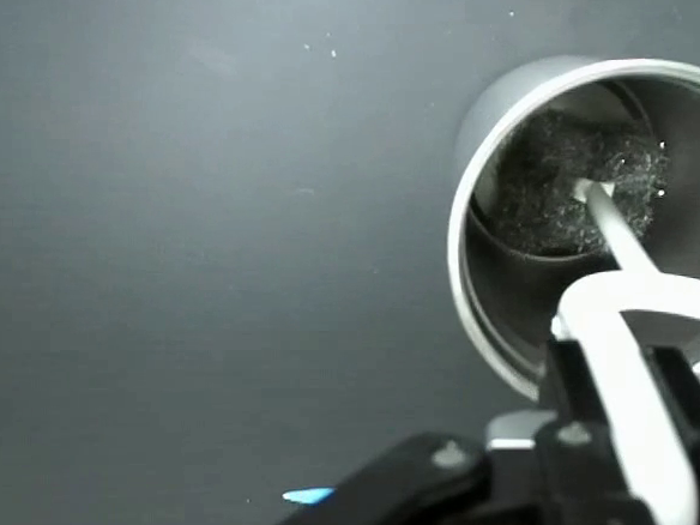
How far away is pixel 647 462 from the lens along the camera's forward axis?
12.6 cm

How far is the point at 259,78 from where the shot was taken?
1.421 feet

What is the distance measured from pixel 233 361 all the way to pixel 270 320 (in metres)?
0.03

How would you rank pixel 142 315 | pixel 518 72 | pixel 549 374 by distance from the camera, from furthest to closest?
pixel 142 315, pixel 518 72, pixel 549 374

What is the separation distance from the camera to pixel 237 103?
0.44 metres

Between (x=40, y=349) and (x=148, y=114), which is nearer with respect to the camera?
(x=148, y=114)

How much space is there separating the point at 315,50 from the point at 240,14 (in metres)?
0.04

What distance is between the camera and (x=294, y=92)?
43.2 cm

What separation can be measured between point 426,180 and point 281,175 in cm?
7.1

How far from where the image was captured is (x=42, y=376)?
19.02 inches

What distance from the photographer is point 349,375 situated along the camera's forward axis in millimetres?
457

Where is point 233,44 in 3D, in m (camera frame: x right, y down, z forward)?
(-0.054, -0.103, 0.432)

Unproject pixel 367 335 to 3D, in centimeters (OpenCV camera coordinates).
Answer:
(0.9, 3.7, 45.1)

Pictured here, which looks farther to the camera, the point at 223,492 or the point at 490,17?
the point at 223,492

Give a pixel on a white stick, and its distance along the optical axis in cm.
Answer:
(641, 422), 13.3 cm

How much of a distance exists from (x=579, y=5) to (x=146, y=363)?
281mm

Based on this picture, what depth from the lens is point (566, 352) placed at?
0.517ft

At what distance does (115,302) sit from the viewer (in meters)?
0.47
